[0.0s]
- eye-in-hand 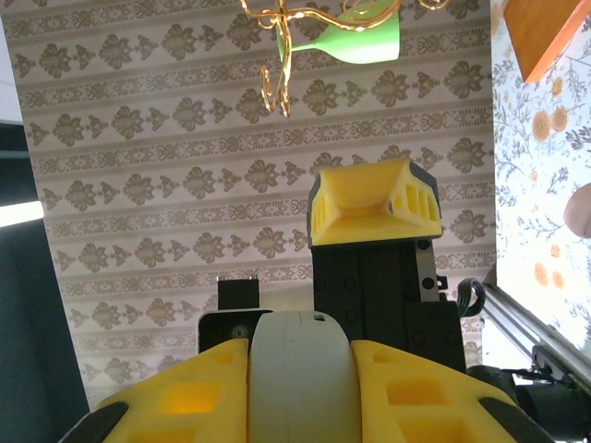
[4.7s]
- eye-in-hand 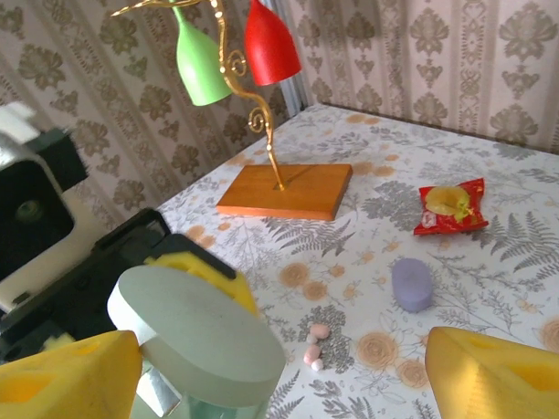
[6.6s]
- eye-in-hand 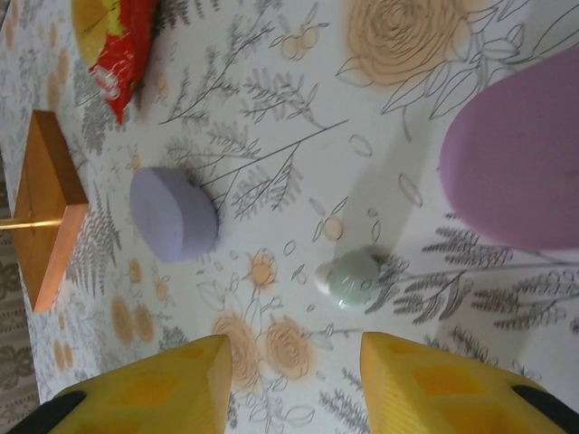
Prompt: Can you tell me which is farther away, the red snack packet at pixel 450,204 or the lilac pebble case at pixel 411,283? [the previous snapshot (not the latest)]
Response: the red snack packet

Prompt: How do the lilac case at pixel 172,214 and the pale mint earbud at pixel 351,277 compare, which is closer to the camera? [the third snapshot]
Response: the pale mint earbud

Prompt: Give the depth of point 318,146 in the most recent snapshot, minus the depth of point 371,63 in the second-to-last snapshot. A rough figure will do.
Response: -55cm

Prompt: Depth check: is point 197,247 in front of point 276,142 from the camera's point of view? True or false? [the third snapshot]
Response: false

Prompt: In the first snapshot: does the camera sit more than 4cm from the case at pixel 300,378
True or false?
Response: true

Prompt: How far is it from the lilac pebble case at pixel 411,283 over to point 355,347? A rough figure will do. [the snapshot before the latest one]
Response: 9cm

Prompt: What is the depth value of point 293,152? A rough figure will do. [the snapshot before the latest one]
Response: 71cm

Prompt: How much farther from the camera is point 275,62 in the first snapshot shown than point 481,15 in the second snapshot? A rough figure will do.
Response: 22cm

